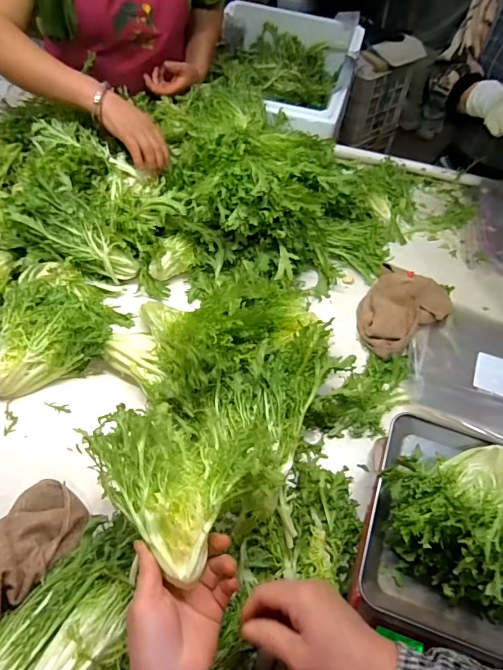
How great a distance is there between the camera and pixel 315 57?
1.410 metres

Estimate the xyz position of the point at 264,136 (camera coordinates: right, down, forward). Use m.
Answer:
(0.027, -0.387, 0.841)

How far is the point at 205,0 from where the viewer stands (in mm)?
1008

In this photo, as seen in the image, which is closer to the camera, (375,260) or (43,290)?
(43,290)

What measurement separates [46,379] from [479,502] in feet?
2.039

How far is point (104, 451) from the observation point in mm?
431

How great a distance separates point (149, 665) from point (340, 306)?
621 mm

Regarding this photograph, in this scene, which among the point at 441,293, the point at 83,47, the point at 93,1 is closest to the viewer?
the point at 441,293

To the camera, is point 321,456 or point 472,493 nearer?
point 472,493

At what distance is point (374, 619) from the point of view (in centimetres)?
45.0

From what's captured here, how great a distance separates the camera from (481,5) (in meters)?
0.898

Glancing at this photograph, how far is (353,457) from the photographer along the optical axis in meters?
0.623

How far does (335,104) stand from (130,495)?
1040 mm

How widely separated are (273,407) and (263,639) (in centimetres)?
29.7

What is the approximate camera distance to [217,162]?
781 mm

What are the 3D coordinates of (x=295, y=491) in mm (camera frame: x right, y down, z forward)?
(63, 223, 574)

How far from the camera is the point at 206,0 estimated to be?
100.9 centimetres

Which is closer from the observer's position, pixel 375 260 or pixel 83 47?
pixel 375 260

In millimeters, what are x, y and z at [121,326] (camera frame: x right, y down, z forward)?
(-229, -12, 741)

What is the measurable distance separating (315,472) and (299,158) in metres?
0.585

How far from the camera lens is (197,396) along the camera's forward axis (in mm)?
628

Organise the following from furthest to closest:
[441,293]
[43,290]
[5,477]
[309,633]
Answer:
[441,293]
[43,290]
[5,477]
[309,633]

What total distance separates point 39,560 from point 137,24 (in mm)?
997
